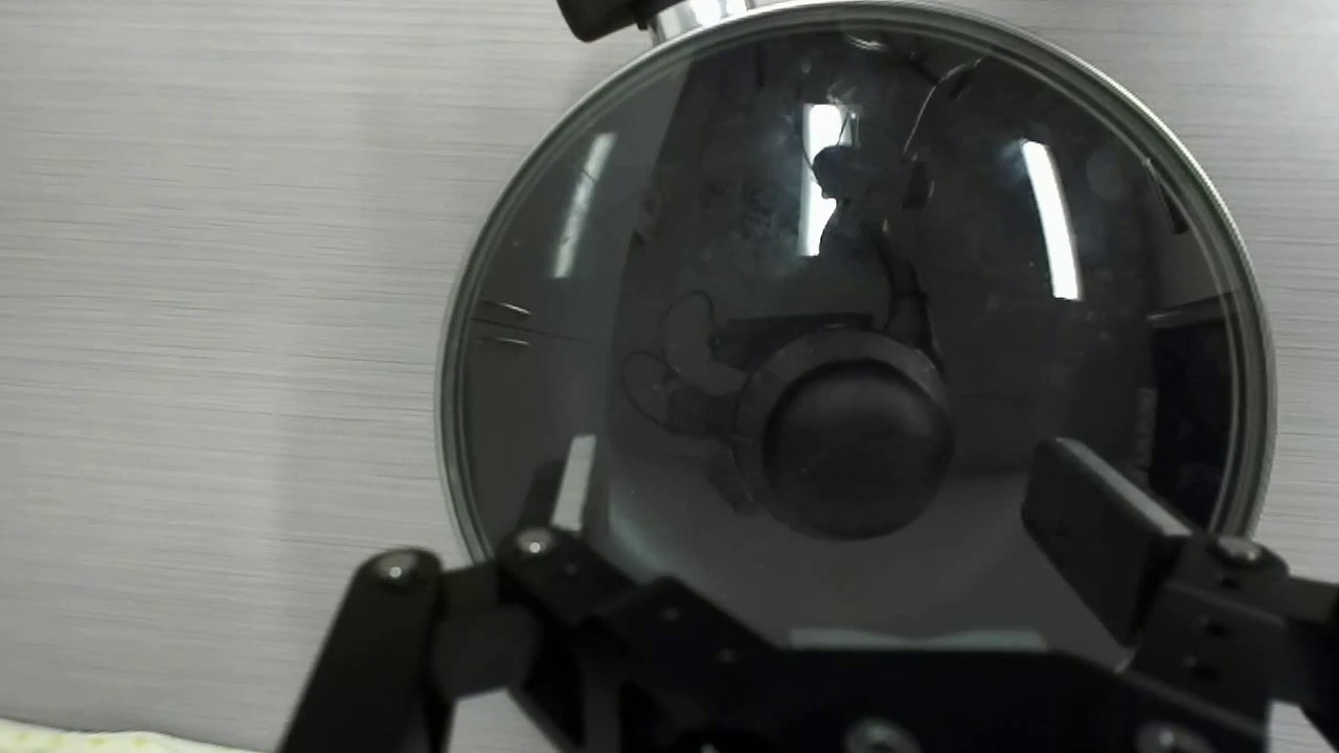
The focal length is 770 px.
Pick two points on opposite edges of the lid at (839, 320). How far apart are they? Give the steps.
Actual span ~ 23.4 cm
Edges: (455, 298), (1266, 345)
Apparent span = sqrt((1266 - 455)**2 + (345 - 298)**2) = 812 px
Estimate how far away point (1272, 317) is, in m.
0.32
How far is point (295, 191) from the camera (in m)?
0.36
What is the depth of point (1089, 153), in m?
0.22
